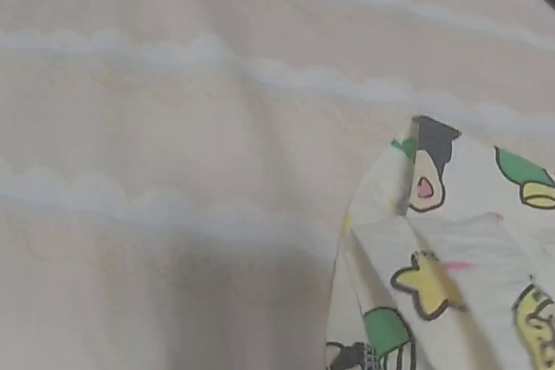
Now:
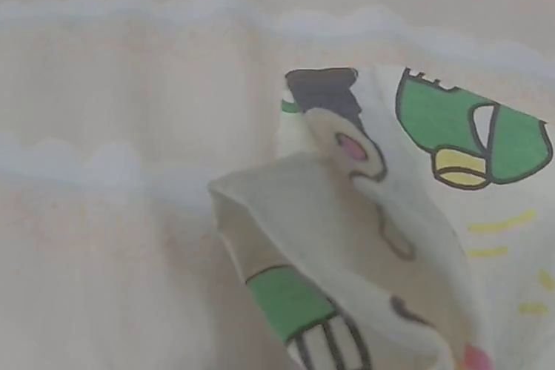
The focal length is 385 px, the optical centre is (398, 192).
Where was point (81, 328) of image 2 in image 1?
[75, 334]
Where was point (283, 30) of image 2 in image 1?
[247, 79]
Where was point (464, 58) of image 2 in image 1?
[400, 108]
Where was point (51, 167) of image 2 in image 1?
[42, 194]
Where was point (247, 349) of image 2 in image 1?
[219, 349]
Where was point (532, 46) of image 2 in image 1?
[459, 96]
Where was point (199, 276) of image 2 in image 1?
[179, 290]
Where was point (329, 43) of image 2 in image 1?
[286, 93]
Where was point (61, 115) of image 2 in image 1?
[48, 146]
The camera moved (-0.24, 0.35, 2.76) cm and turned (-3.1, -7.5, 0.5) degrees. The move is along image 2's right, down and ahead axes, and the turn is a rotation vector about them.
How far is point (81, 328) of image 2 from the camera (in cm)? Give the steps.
Match in image 1: (75, 334)
Lens distortion: too large to triangulate
Estimated depth: about 8.3 cm
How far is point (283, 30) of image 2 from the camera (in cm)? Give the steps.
Match in image 1: (247, 79)
Lens distortion: too large to triangulate
Estimated depth: about 13.6 cm
